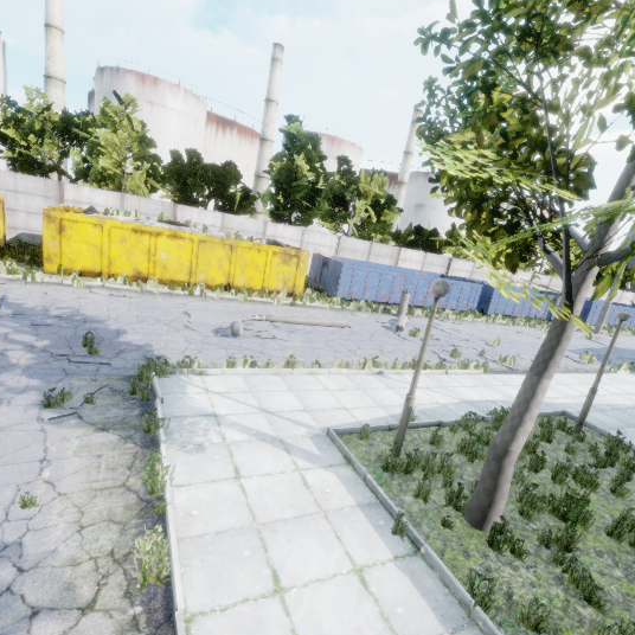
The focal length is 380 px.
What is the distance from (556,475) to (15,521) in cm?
872

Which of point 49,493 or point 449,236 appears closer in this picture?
point 49,493

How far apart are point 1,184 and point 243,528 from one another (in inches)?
951

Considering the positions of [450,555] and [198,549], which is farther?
[450,555]

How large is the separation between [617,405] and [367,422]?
10.4m

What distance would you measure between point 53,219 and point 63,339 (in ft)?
28.6

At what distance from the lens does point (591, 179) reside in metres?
4.29

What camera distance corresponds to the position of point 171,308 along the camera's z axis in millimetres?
14681

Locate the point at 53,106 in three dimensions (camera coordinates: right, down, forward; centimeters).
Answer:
(-2898, -2317, 4456)

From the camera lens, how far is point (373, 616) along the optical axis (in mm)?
3925

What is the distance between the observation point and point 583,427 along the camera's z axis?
33.6 feet

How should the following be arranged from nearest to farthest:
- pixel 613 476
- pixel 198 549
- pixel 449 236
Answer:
pixel 198 549 → pixel 613 476 → pixel 449 236

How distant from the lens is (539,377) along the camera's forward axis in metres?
5.05

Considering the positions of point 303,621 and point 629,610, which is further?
point 629,610

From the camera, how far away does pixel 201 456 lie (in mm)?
6179

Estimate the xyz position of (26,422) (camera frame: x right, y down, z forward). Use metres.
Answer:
(-4.76, 1.74, 6.32)

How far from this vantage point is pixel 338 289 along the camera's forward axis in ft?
74.0

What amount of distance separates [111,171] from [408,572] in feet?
90.4

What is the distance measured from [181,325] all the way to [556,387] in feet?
44.3

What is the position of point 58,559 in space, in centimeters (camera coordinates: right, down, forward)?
(-278, 262, 404)

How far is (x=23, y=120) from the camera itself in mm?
22567

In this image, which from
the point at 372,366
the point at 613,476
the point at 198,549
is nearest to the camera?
the point at 198,549

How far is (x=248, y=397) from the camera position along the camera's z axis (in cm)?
854
